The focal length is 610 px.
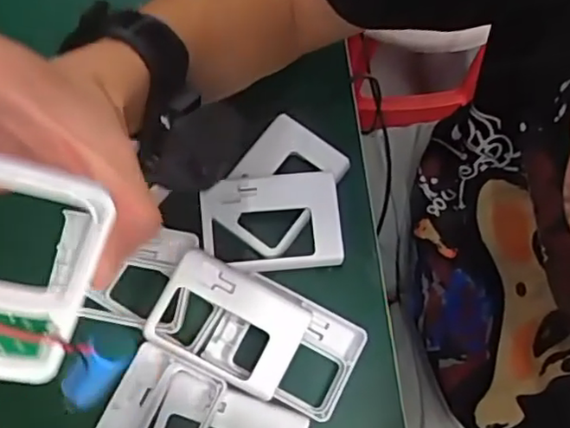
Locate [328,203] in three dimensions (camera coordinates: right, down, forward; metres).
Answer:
(0.030, -0.007, 0.421)

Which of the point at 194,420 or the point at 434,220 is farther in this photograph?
the point at 434,220

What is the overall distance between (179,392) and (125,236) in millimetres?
241

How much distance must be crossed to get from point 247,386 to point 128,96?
0.208m

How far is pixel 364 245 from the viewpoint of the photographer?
1.492 ft

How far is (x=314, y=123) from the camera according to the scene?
1.472 feet

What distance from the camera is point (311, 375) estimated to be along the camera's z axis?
416 millimetres

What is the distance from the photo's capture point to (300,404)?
400 mm

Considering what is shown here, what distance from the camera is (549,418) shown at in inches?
13.90

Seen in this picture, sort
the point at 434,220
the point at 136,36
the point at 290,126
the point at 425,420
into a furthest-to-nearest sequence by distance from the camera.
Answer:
1. the point at 425,420
2. the point at 434,220
3. the point at 290,126
4. the point at 136,36

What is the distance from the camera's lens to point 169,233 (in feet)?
1.330

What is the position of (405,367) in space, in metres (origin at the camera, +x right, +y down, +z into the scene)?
(0.122, 0.155, 0.618)

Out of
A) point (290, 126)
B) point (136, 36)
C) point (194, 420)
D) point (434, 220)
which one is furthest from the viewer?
point (434, 220)

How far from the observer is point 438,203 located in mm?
538

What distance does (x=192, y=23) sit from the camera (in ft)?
1.177

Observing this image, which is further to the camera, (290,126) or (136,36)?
(290,126)

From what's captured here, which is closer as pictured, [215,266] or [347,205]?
[215,266]

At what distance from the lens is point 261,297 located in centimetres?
39.6

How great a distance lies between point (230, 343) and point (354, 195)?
0.464 ft

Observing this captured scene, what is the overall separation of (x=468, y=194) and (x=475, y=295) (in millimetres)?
104

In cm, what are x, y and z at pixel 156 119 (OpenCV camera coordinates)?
(-6.1, -4.4, 28.7)

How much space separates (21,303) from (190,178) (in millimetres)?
117

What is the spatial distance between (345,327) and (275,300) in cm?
5.7
